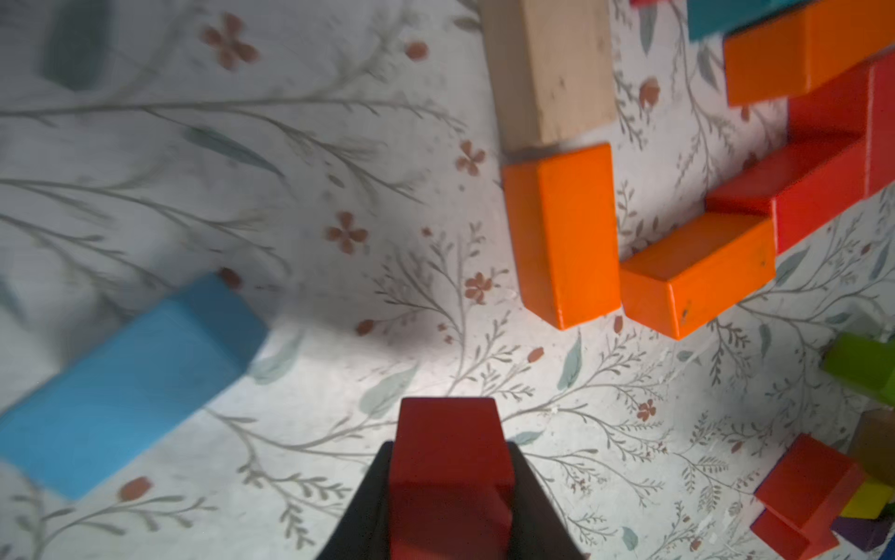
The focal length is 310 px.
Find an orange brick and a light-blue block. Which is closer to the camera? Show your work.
Orange brick: pixel (557, 191), depth ≈ 10.5 cm
Light-blue block: pixel (135, 388), depth ≈ 8.3 cm
Depths: 8.3 < 10.5
Closer to the camera: light-blue block
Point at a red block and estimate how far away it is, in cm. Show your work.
Position in the image: (452, 479)
Opposite edges: (389, 479), (514, 479)
Size in the image = 514 − 389 = 125 px
True size ≈ 2.9 cm
Distance = focal length × true size / size in the image = 310 × 2.9 / 125 = 7.2 cm
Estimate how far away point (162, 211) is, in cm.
9.9
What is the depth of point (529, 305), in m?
0.14
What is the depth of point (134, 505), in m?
0.12
